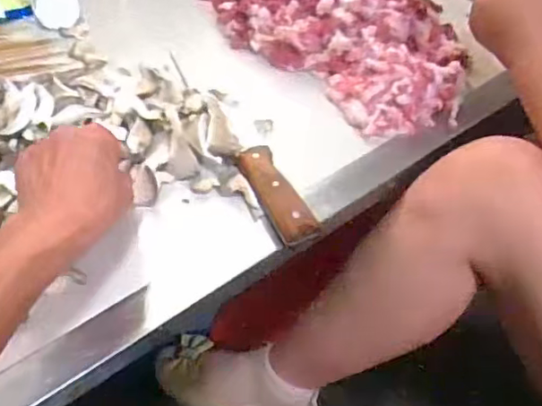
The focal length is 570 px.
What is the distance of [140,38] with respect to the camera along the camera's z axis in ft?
2.294

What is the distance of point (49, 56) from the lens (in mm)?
657

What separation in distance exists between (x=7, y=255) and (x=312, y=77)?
16.07 inches

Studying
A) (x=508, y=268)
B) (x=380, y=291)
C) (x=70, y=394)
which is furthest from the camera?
(x=380, y=291)

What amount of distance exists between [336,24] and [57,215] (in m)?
0.401

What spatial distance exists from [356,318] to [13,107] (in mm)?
388

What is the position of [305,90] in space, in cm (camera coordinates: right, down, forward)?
(3.5, -12.0, 62.6)

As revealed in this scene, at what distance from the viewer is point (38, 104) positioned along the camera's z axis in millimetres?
497

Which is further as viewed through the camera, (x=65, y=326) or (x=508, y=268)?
(x=508, y=268)

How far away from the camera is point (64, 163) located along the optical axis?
39.6 centimetres

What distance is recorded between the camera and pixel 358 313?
592 mm

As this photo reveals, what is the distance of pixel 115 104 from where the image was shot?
0.537 meters

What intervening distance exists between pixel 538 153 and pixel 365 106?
16.7 cm

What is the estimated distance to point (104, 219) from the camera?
38.5 centimetres

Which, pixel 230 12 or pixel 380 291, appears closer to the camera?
pixel 380 291

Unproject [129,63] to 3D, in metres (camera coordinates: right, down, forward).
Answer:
(-0.164, -0.161, 0.653)

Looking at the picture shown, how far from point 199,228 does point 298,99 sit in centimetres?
20.1

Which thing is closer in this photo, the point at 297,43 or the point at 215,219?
the point at 215,219

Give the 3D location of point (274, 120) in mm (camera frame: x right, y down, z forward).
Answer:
(2, -83, 585)

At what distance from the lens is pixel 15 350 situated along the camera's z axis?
393 millimetres

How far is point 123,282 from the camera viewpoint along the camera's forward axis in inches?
17.65

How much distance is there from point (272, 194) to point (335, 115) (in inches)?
5.89

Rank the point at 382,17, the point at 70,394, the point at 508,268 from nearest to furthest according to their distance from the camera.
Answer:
the point at 70,394
the point at 508,268
the point at 382,17
